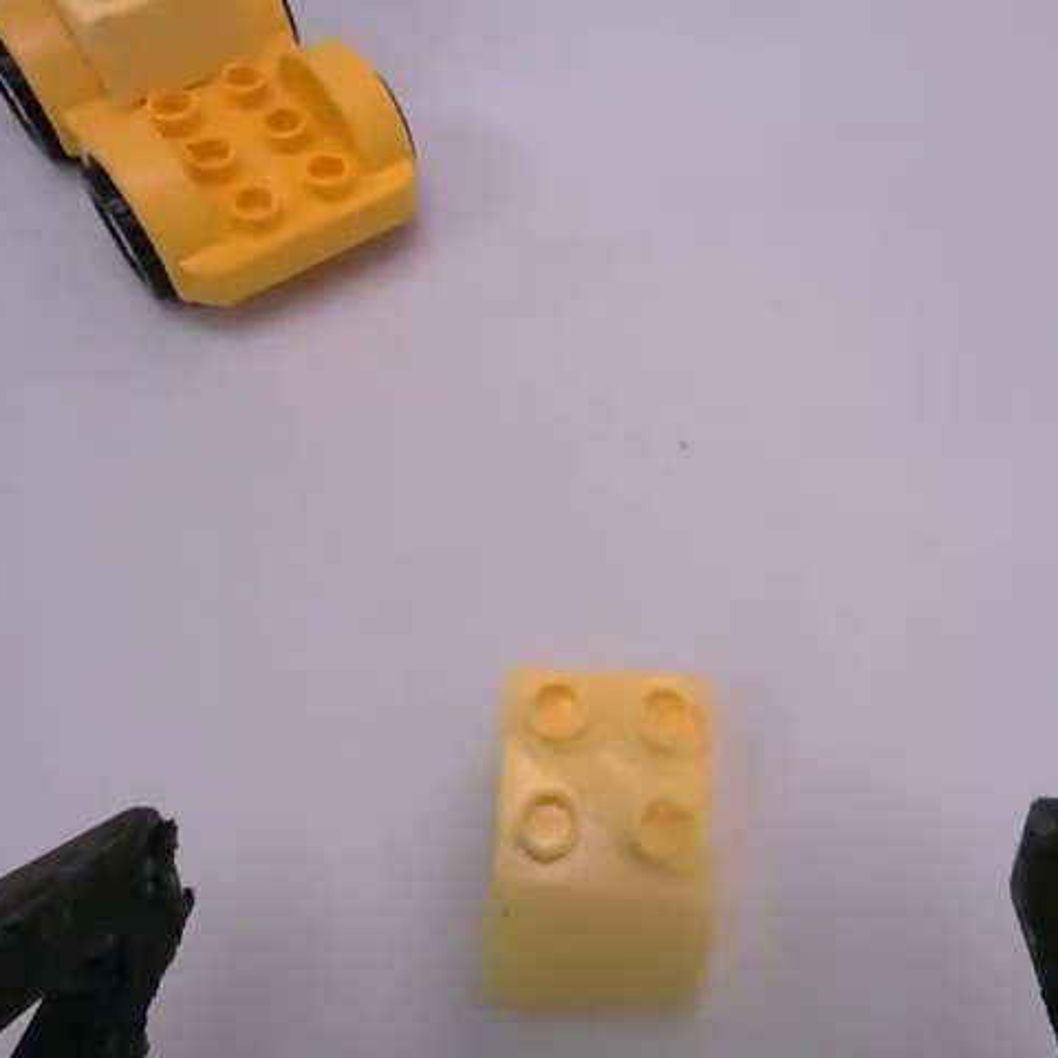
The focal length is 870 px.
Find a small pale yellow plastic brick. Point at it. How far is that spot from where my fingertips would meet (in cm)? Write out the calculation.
Where the fingertips would meet: at (597, 856), depth ≈ 9.5 cm
Small pale yellow plastic brick: at (607, 836), depth ≈ 12.2 cm
Ahead = object depth - fingertip depth = 12.2 - 9.5 = 2.7 cm
Right of the fingertips ≈ 0.2 cm
Down from the fingertips ≈ 0.7 cm
Total distance = √(ahead² + right² + down²) = √(2.7² + 0.2² + 0.7²) = 2.8 cm
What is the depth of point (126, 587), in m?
0.152
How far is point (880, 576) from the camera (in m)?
0.169
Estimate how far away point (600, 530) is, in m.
0.167
